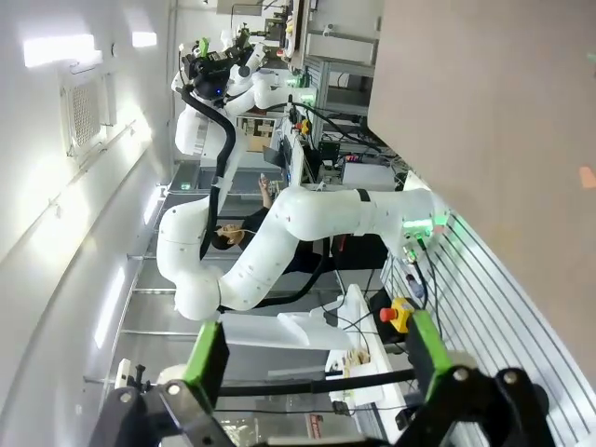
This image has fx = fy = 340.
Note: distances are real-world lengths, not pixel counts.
The distance separating point 486,276 and point 261,169 is roughly 494 cm.
A straight line from point 520,264 to point 532,175 would be 12 cm long.
Looking at point 261,169 and point 520,264, what sits nearer the lens is point 520,264.
In this image, the depth of point 140,93 is roughly 351 cm.
Point 532,175 is at a depth of 35 cm.
Between point 368,97 and point 38,61, the one more in the foreground is point 38,61.
Point 486,276 appears at a camera distance of 62 cm.
Straight-line distance, point 140,93 to point 38,61: 210 cm.
